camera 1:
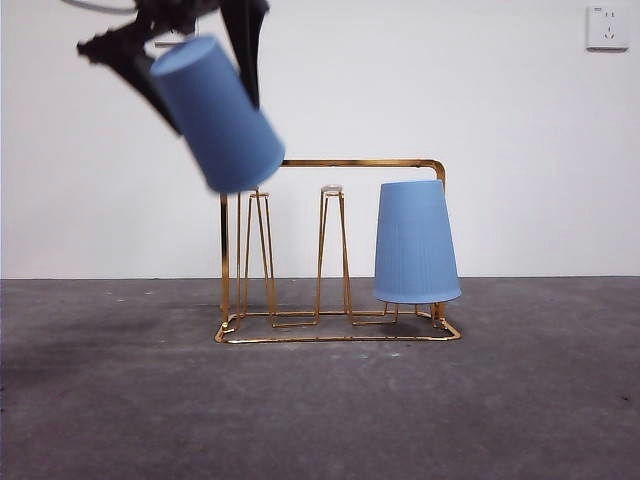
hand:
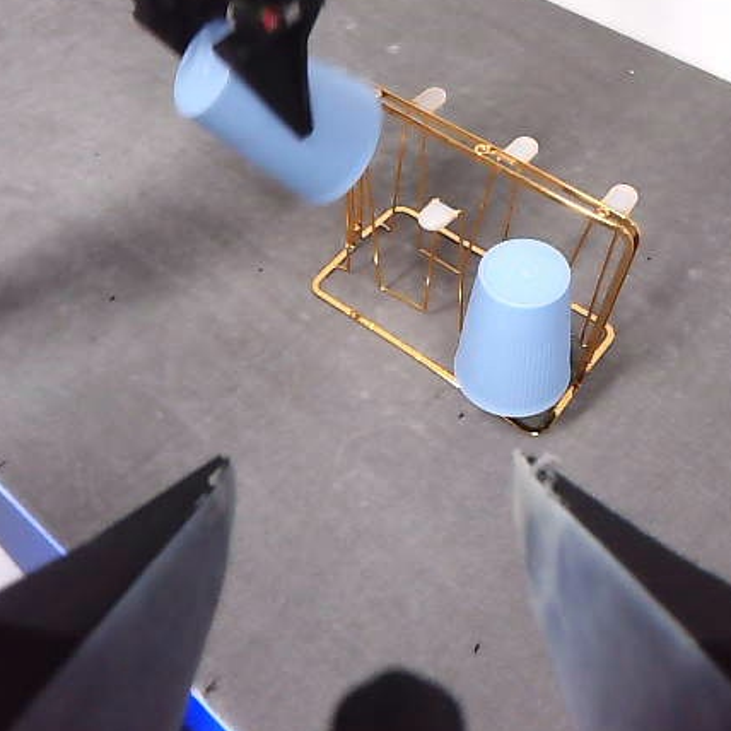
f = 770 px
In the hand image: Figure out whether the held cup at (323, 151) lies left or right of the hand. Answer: left
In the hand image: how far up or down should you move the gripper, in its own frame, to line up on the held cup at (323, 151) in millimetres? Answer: 2 mm up
